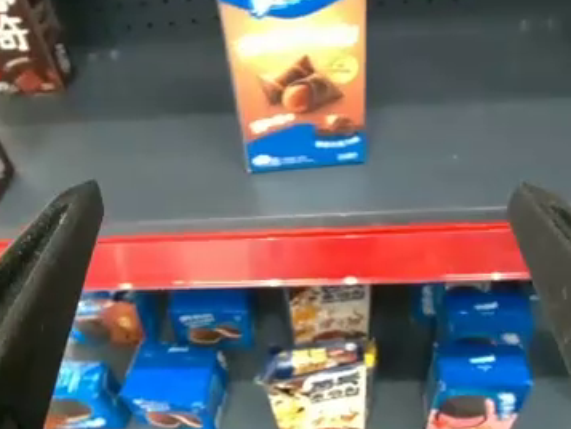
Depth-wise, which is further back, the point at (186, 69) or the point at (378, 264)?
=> The point at (186, 69)
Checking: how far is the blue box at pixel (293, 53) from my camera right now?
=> Roughly 32.7 cm
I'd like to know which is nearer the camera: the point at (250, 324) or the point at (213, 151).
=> The point at (213, 151)
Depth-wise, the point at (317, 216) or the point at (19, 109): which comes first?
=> The point at (317, 216)
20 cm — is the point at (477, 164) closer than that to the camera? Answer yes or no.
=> No
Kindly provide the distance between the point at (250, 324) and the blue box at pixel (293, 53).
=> Roughly 49.1 cm
